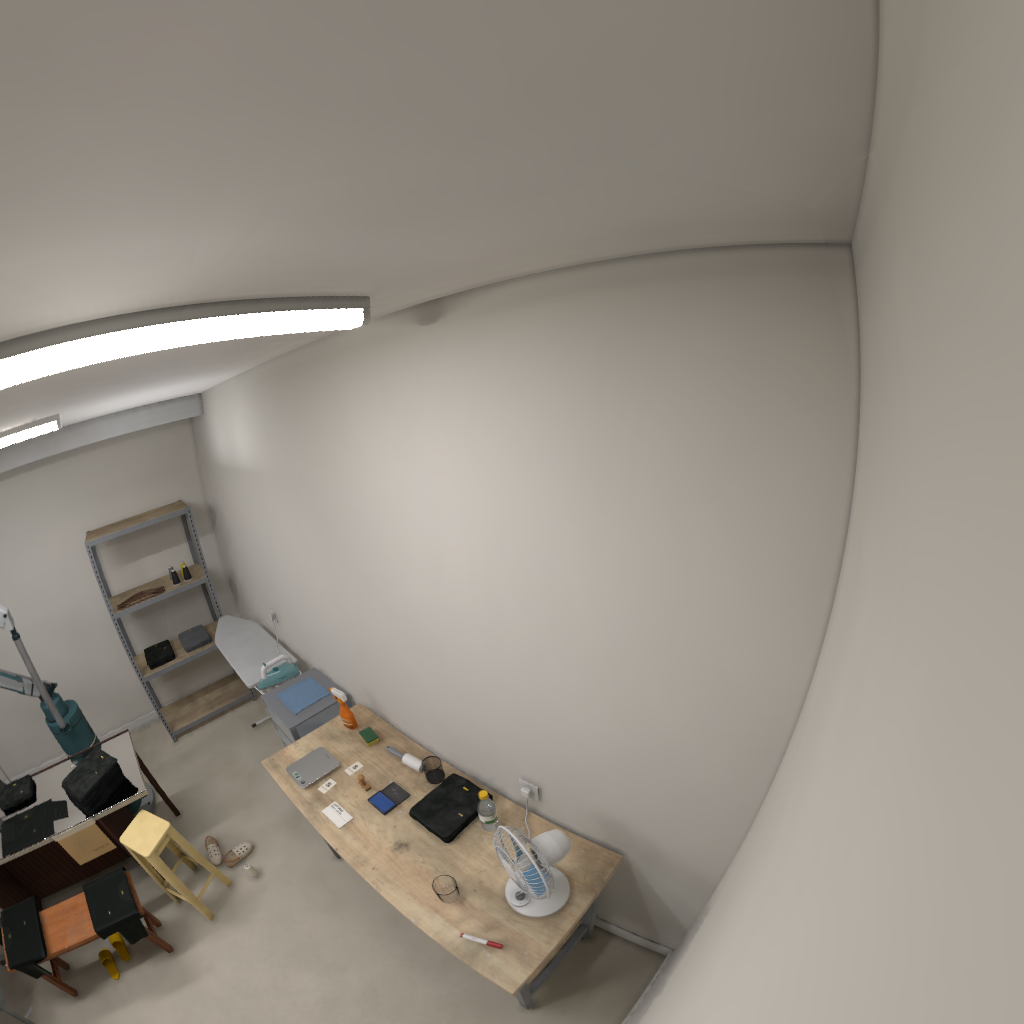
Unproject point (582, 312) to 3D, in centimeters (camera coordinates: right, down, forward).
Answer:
(13.7, -38.7, 80.1)

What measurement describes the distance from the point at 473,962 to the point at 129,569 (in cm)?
363.2

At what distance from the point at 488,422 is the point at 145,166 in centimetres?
87.9

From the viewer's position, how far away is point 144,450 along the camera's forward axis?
271.1cm

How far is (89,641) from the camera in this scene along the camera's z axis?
93.54 inches

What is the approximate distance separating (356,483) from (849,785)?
151.1cm

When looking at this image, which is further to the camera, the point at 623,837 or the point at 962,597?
the point at 623,837

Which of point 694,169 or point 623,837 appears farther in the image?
point 623,837

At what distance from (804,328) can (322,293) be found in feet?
2.88

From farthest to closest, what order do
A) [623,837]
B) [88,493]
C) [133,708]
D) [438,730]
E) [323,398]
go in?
[133,708]
[88,493]
[438,730]
[323,398]
[623,837]

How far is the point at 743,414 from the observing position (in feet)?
2.21

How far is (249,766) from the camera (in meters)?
2.52

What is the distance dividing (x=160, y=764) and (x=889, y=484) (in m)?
4.25

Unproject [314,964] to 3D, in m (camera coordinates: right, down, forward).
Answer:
(-0.964, 2.209, 1.212)

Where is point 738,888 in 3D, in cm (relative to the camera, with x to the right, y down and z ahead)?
(39.0, 64.8, 50.4)

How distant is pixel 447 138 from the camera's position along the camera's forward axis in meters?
0.28

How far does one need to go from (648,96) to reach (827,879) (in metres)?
0.53

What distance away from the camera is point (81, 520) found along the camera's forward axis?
7.610 ft

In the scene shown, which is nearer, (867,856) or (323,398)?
(867,856)

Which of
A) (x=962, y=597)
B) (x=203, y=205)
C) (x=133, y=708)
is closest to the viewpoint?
(x=962, y=597)

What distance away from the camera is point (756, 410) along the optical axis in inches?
25.91

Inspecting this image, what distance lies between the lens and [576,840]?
4.178 ft

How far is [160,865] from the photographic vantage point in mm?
1185
